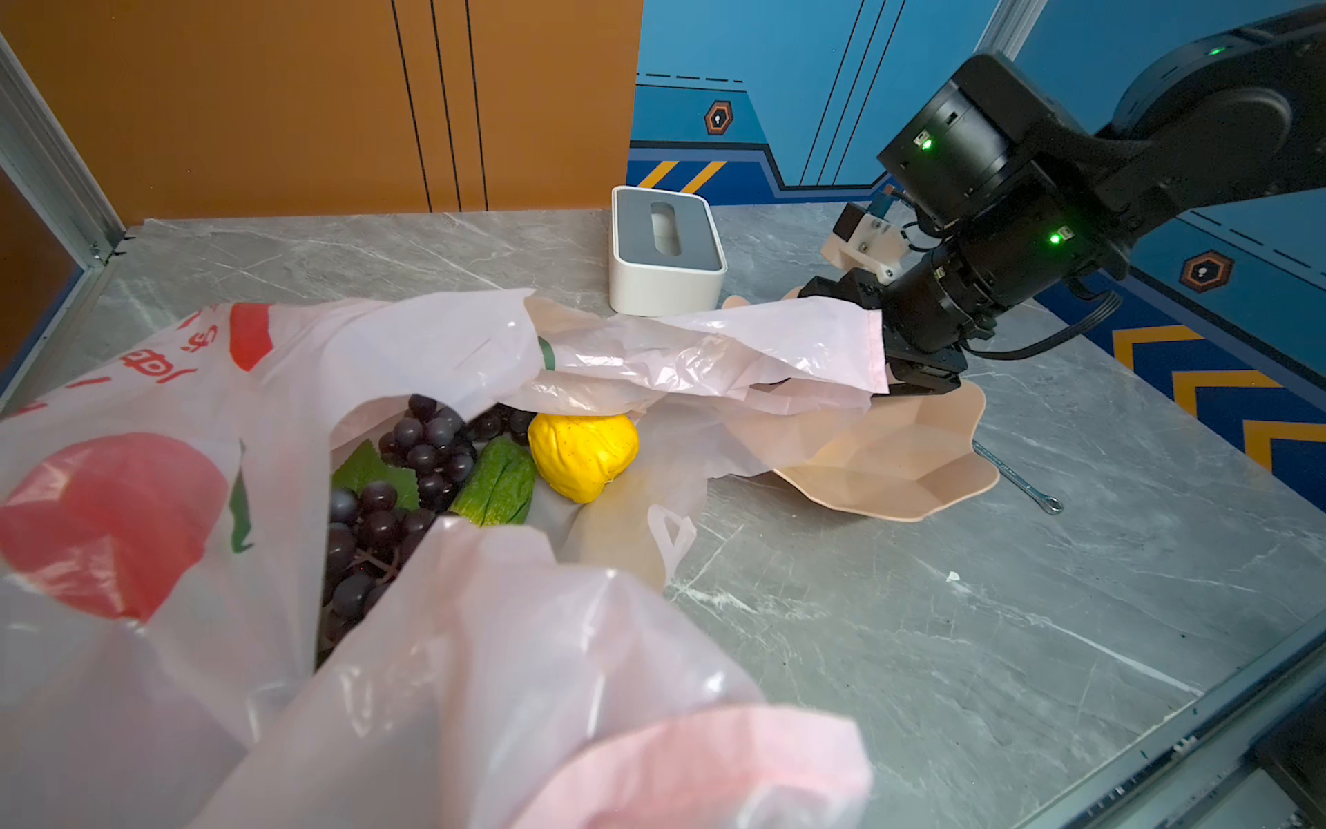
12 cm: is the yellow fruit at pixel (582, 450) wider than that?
no
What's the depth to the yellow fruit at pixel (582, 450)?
around 303 mm
